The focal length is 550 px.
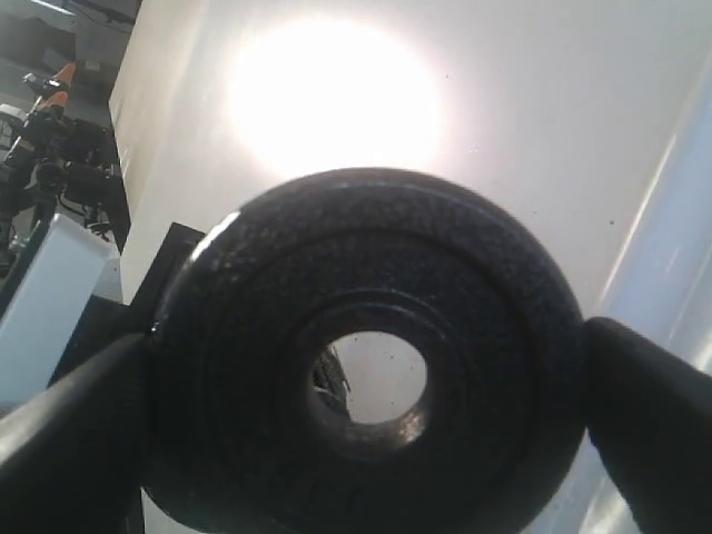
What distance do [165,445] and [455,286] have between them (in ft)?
0.184

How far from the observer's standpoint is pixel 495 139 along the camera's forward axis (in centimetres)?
24.6

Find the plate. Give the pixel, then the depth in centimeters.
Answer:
(367, 278), 9.2 centimeters

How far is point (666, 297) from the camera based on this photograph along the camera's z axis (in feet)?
0.530

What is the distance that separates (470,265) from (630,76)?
0.145 metres

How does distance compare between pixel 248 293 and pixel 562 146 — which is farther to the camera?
pixel 562 146

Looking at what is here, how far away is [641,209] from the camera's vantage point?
176 millimetres

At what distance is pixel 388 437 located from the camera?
0.082 meters

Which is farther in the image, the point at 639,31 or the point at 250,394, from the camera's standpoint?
the point at 639,31

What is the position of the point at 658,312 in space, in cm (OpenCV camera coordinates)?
(8.9, 2.0, 16.2)

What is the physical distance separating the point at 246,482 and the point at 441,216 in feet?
0.162

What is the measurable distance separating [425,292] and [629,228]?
114 millimetres

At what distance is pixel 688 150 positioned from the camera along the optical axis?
169 millimetres

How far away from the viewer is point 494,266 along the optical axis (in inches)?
3.62

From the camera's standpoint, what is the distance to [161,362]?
0.093 meters

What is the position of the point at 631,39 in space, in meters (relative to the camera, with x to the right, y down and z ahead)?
(0.100, -0.074, 0.201)

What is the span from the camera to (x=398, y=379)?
25.2 cm

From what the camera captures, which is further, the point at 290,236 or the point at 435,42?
the point at 435,42
